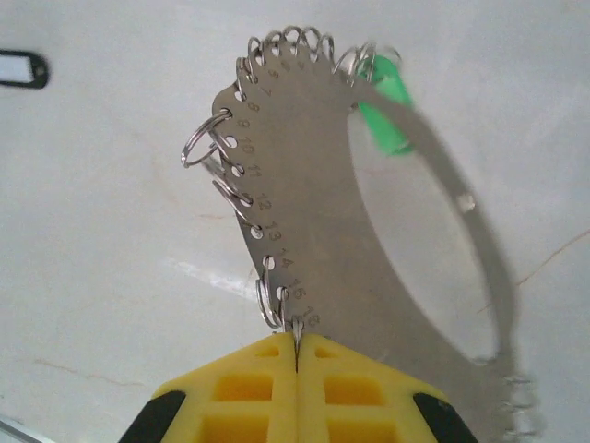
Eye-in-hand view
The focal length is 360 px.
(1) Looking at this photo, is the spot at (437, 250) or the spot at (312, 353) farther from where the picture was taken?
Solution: spot at (437, 250)
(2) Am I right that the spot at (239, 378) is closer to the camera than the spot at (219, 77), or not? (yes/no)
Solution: yes
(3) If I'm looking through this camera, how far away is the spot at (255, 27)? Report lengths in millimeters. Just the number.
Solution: 182
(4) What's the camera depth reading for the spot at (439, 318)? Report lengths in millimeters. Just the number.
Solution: 184
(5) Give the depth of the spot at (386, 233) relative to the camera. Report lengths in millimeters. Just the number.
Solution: 184
